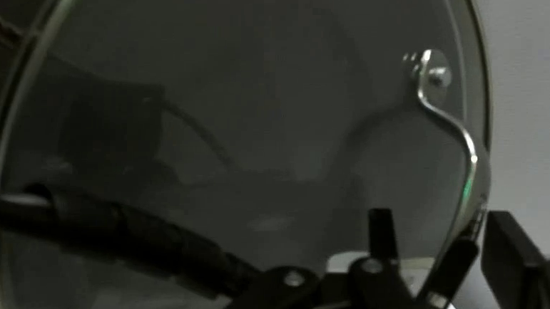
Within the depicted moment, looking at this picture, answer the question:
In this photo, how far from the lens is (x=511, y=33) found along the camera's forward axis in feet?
1.12

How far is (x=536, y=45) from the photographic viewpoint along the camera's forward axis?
331mm

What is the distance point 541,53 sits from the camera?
1.085 feet

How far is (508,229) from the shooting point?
144mm

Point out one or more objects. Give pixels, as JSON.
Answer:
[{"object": "black cable", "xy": [135, 241]}]
